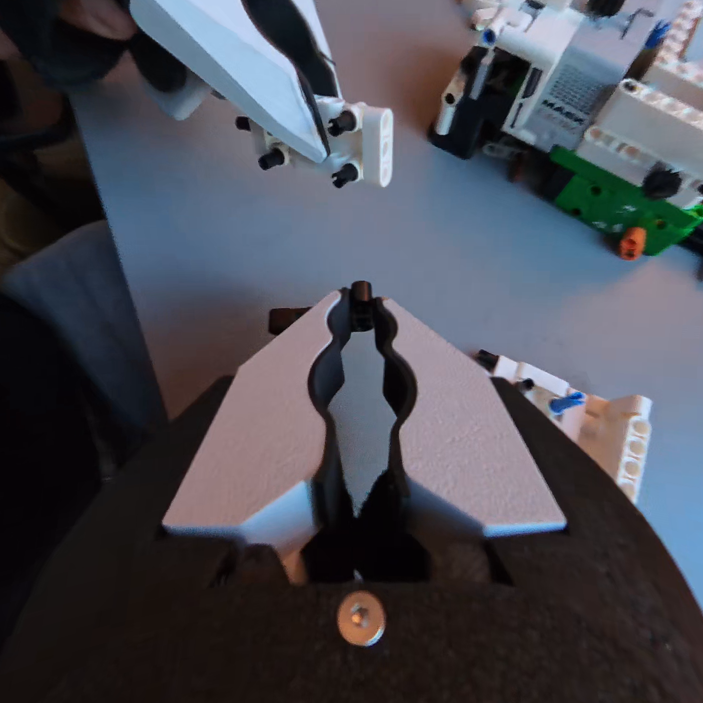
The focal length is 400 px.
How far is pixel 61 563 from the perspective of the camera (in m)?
0.062

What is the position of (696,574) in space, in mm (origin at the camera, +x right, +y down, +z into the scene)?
(134, 85, 153)

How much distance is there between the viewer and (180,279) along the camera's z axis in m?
0.181

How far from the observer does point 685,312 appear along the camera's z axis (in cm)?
18.6

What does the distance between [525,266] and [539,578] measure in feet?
0.534

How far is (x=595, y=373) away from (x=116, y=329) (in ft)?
1.049

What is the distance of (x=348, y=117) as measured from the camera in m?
0.121

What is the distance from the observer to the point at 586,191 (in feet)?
0.602

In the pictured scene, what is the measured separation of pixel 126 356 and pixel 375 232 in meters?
0.222

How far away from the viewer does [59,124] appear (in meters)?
0.267

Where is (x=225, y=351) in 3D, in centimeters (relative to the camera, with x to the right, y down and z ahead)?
(-5.2, -0.1, 17.2)

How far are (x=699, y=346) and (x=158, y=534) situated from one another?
0.227 metres

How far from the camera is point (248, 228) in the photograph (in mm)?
190

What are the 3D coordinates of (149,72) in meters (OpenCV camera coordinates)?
(-0.069, -0.097, 0.139)

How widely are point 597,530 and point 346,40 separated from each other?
0.894 ft

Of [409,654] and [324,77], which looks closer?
[409,654]

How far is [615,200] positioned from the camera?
0.179m

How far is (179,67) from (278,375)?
0.111 metres

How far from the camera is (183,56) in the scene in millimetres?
117
